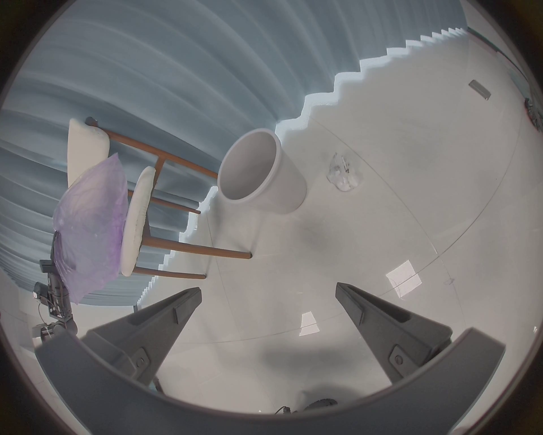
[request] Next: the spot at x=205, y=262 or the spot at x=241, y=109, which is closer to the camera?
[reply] the spot at x=241, y=109
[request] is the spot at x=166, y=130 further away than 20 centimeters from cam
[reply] yep
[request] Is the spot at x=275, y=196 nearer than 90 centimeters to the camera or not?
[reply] yep
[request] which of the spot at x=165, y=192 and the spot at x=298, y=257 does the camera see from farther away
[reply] the spot at x=165, y=192
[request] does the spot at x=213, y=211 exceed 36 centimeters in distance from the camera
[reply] yep
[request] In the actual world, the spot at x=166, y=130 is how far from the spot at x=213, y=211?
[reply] ~51.6 centimeters
